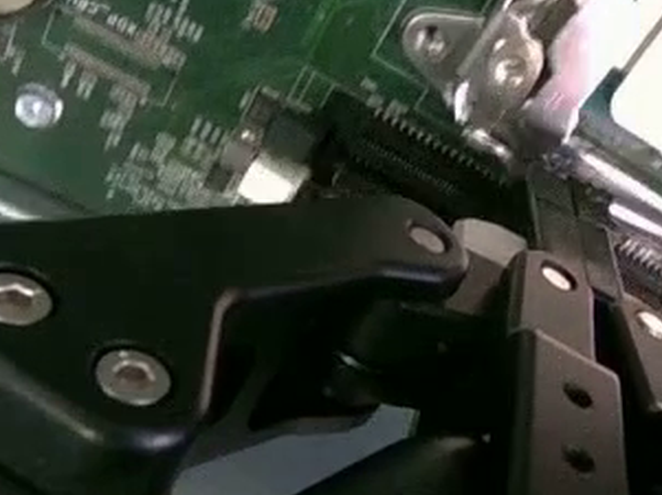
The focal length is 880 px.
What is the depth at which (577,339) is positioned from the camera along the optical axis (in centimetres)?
10.5

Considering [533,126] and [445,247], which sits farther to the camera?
[533,126]

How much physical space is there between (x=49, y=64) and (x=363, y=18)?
0.055 m

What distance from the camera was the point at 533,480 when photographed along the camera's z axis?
0.248ft

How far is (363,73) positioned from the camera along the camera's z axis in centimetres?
14.9

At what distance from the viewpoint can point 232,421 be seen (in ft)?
0.319

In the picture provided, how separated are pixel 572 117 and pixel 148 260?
7.9cm

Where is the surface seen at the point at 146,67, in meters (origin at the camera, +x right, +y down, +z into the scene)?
(-0.030, -0.030, 0.155)

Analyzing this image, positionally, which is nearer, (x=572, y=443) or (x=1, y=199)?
(x=572, y=443)

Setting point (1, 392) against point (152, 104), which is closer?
point (1, 392)

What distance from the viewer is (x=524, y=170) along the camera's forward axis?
5.79 inches

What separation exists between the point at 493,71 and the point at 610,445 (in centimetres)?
7.2

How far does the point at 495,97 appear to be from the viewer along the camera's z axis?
14.2cm

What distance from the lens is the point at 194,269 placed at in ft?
0.297

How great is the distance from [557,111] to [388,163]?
0.098 feet

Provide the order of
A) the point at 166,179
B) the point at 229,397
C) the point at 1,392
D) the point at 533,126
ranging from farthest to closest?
the point at 166,179
the point at 533,126
the point at 229,397
the point at 1,392

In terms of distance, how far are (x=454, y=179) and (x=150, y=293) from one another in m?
0.081

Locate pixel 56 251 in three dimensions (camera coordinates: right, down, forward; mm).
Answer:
(-25, 0, 86)

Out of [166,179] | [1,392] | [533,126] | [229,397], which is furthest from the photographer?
[166,179]

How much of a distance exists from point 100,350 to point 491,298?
55 mm

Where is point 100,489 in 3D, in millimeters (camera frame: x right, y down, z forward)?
(-18, 19, 72)

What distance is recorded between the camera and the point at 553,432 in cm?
8.3

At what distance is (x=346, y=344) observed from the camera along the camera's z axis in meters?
0.108
